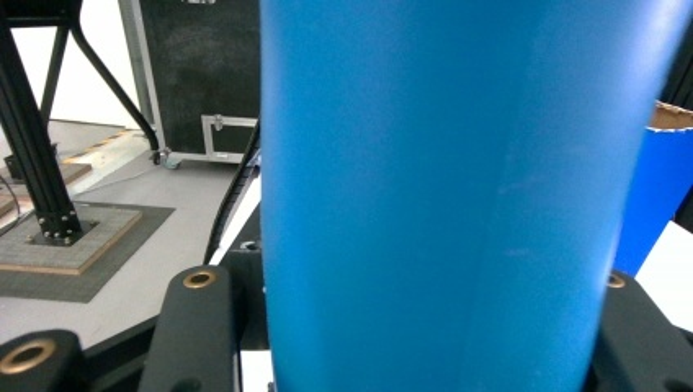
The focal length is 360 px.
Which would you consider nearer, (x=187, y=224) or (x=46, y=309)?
(x=46, y=309)

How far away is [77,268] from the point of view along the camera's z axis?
1.233 metres

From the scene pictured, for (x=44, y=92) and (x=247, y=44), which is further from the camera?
(x=44, y=92)

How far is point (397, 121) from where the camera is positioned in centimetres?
4.5

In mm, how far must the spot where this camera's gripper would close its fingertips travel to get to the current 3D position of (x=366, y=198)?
64

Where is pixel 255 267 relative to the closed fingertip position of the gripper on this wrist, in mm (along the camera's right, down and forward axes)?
(-32, 10, -22)

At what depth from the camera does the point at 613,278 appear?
0.082 m

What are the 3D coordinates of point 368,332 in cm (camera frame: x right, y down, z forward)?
(0.4, 2.1, 5.6)

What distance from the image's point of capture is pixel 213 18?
1551 millimetres

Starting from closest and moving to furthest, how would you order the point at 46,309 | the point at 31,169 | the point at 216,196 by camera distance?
the point at 46,309 → the point at 31,169 → the point at 216,196

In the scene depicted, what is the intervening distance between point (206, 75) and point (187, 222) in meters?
0.702

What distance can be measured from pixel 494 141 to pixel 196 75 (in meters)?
1.887

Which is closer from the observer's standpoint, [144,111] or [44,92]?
[44,92]

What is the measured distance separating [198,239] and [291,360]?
1.514 meters

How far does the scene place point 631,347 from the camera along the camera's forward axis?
62 mm

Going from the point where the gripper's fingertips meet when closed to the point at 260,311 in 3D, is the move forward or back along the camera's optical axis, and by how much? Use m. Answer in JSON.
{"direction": "back", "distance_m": 0.021}

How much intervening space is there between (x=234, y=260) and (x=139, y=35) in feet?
6.428

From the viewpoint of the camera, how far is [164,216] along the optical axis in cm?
159.0

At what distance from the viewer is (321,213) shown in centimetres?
5.4

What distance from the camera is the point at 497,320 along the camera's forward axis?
52mm

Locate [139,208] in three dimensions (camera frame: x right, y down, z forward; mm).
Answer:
(-950, 53, 1633)

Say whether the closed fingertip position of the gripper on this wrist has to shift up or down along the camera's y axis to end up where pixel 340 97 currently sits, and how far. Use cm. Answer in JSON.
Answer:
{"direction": "up", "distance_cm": 2.2}

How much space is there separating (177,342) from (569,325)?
67 millimetres

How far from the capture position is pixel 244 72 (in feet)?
5.383

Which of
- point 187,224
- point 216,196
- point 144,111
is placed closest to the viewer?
point 187,224

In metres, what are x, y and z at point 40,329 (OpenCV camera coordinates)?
(-0.897, 0.389, 1.036)

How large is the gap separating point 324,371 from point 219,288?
0.106 feet
